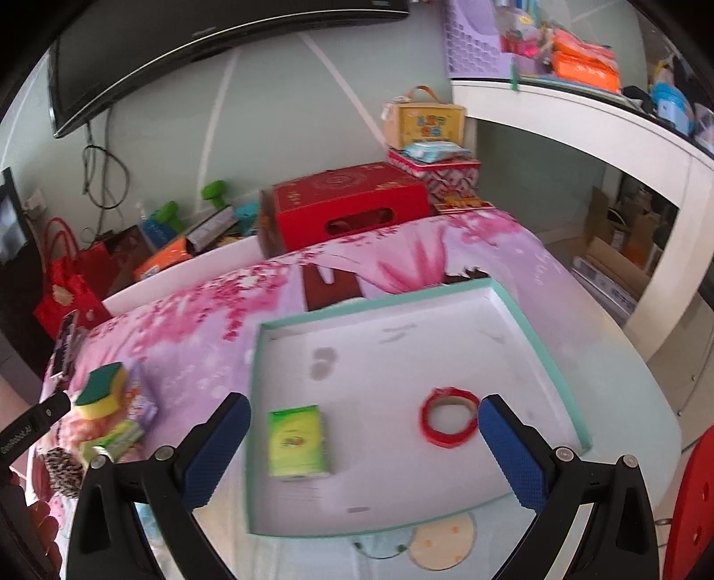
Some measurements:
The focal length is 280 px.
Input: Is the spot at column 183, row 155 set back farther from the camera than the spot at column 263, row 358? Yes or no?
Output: Yes
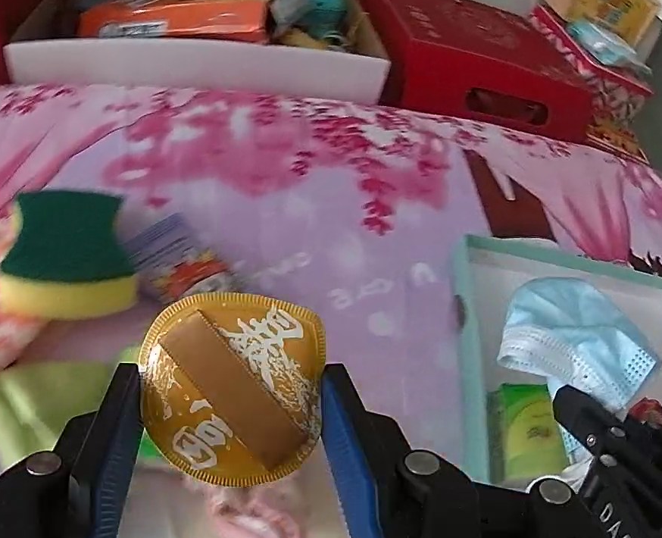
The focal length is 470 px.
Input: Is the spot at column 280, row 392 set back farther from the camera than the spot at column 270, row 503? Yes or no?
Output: No
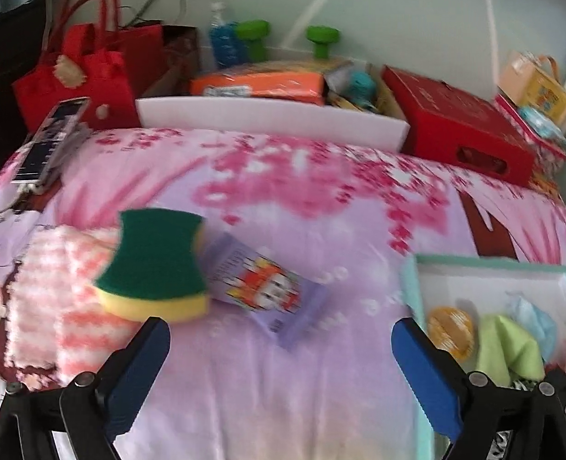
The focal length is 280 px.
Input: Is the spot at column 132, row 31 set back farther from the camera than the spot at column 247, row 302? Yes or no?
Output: Yes
